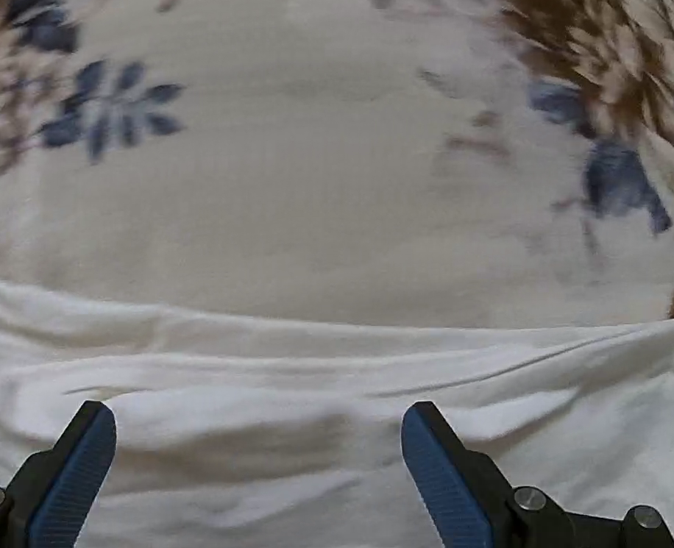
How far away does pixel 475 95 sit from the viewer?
0.197 meters

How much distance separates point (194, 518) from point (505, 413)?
0.418 feet

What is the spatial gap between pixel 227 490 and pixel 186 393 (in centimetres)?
4.0

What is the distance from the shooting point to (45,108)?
17.5cm

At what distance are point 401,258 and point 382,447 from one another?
0.073 metres

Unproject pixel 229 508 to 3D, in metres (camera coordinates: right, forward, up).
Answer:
(-0.037, 0.147, -0.087)

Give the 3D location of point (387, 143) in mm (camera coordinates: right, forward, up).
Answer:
(23, 187, 56)

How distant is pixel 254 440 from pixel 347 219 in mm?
92

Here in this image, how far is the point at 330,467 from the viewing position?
0.155 metres

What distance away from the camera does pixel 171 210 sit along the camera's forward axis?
17.3 centimetres

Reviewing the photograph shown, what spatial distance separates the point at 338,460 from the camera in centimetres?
15.6

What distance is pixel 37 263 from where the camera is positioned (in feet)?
0.528

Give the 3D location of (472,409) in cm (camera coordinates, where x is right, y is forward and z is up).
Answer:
(5.4, 16.5, -5.2)

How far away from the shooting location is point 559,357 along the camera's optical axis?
174mm

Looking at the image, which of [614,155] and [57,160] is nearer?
[57,160]

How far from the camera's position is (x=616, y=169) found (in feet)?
0.654

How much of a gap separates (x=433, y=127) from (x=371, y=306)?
8.5 centimetres

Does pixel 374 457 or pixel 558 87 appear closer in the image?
pixel 374 457

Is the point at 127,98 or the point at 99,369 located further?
the point at 127,98

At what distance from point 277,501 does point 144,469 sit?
51 millimetres

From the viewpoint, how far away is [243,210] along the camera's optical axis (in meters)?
0.176
